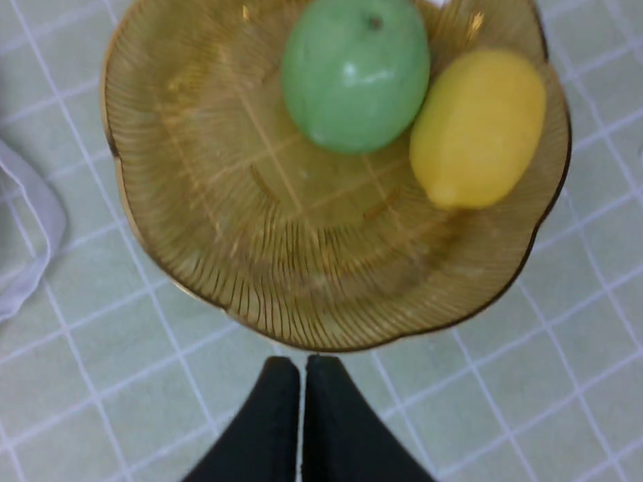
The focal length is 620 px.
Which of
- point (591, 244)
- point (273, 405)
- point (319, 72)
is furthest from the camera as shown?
point (591, 244)

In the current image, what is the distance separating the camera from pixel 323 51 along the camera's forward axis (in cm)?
29.7

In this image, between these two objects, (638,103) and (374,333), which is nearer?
(374,333)

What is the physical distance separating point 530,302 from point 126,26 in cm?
26.8

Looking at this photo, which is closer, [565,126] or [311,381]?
[311,381]

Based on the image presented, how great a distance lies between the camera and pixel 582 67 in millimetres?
394

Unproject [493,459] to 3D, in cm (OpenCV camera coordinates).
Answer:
(9.3, 11.8, 34.0)

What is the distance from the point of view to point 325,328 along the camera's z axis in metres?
0.317

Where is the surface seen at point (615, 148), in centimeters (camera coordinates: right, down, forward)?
(17.7, -5.6, 38.6)

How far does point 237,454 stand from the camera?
80mm

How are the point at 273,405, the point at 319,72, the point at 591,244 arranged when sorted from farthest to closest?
1. the point at 591,244
2. the point at 319,72
3. the point at 273,405

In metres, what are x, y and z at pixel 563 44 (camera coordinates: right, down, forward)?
(0.150, -0.122, 0.395)

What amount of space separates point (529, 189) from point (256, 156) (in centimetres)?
15.0

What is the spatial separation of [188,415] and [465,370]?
15.3cm

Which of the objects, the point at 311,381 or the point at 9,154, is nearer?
the point at 311,381

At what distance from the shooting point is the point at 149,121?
1.094 ft

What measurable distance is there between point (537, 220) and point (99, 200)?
0.773ft

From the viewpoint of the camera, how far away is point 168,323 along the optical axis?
1.081ft

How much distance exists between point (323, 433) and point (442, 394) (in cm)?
26.9

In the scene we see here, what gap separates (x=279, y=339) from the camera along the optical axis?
0.988 feet

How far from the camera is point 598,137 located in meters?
0.386

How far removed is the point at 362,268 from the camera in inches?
13.64

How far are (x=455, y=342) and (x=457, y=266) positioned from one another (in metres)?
0.043
